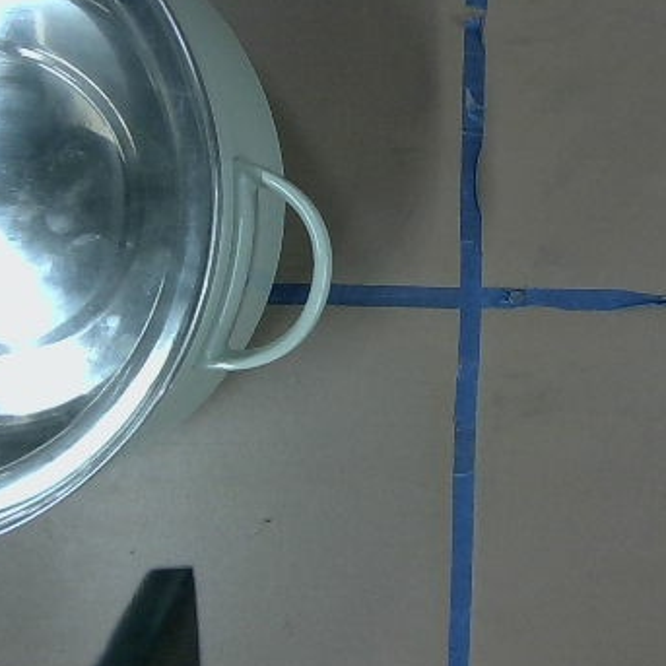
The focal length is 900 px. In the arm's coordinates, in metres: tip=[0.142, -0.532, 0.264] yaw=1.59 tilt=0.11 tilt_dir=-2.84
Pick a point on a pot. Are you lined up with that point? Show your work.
Pot: at (33, 197)
Spot straight below the gripper: (444, 387)
Gap right in the picture ≈ -0.165 m
Gap up in the picture ≈ 0.089 m
Picture right, in the arm's axes = (cos(yaw), sin(yaw)) = (cos(1.59), sin(1.59)) = (-0.019, 1.000)
Picture up, in the arm's axes = (-sin(yaw), cos(yaw)) = (-1.000, -0.019)
Move = gap right × picture right + gap up × picture up = -0.165 × (-0.019, 1.000) + 0.089 × (-1.000, -0.019) = (-0.086, -0.167) m
Target = tip + move = (0.142, -0.532) + (-0.086, -0.167) = (0.056, -0.699) m
Distance to move = √((-0.086)² + (-0.167)²) = 0.188 m
Lined up (within 0.02 m)? 0.188 ≥ 0.02, so no
